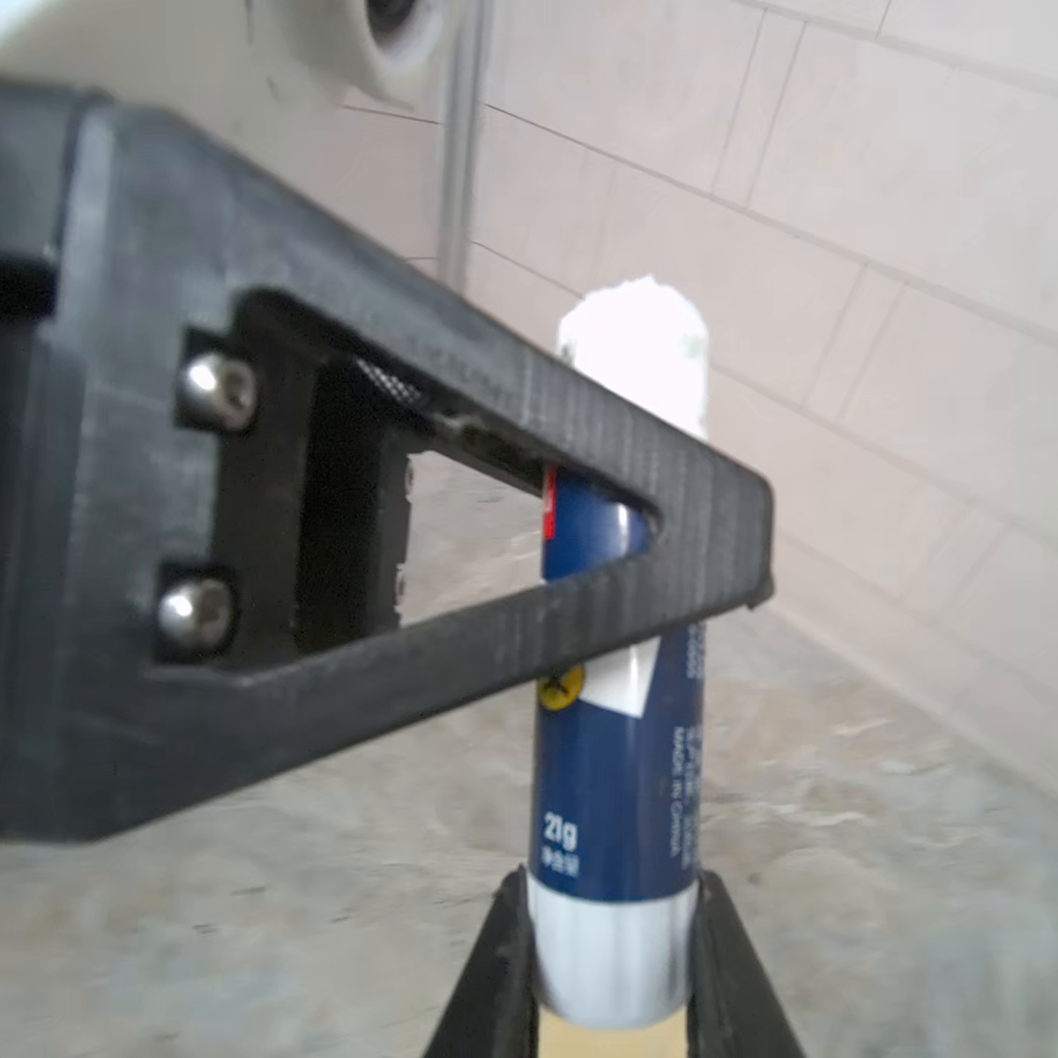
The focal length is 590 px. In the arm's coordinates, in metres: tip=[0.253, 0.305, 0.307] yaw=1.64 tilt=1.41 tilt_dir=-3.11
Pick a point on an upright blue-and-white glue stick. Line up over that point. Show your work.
Upright blue-and-white glue stick: at (615, 778)
Where the gripper would land: (607, 911)
Gap right in the image ≈ -0.005 m
Gap up in the image ≈ 0.001 m
Image right, in the arm's axes = (cos(yaw), sin(yaw)) = (cos(1.64), sin(1.64)) = (-0.069, 0.998)
Image up, in the arm's axes = (-sin(yaw), cos(yaw)) = (-0.998, -0.069)
Move = gap right × image right + gap up × image up = -0.005 × (-0.069, 0.998) + 0.001 × (-0.998, -0.069) = (-0.001, -0.005) m
Goal = tip + move = (0.253, 0.305) + (-0.001, -0.005) = (0.252, 0.300) m
Distance to move = √((-0.001)² + (-0.005)²) = 0.005 m
Lined up before the move (within 0.02 m)? 0.005 < 0.02, so yes
